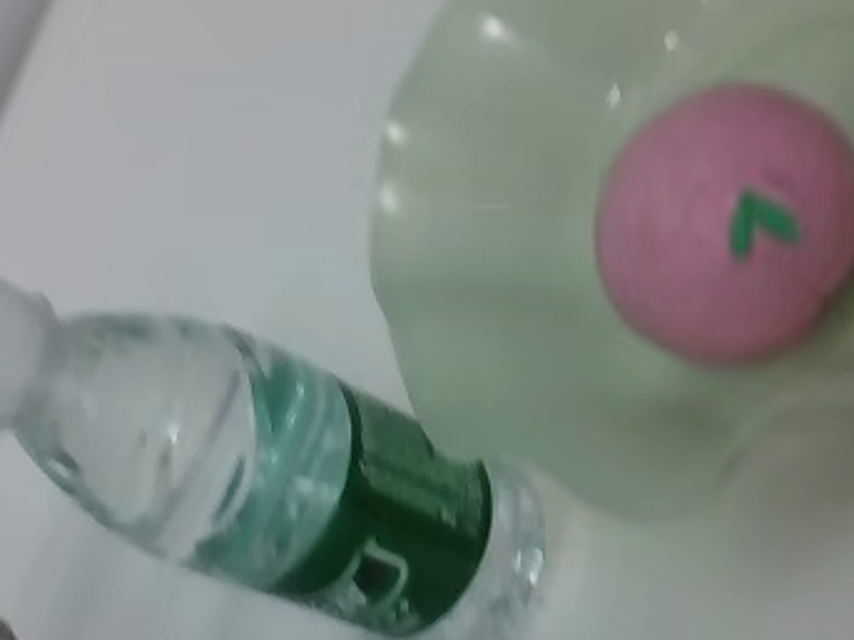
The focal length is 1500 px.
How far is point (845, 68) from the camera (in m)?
0.406
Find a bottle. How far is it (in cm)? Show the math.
Position in the image: (222, 454)
Edge pixels: (189, 565), (266, 344)
Size in pixels = sqrt((266 - 189)^2 + (565 - 344)^2) = 234 px
Real size ≈ 5.7 cm
Distance = focal length * real size / size in pixels = 1500 * 5.7 / 234 = 36.5 cm
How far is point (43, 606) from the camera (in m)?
0.607
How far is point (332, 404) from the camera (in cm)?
37.2
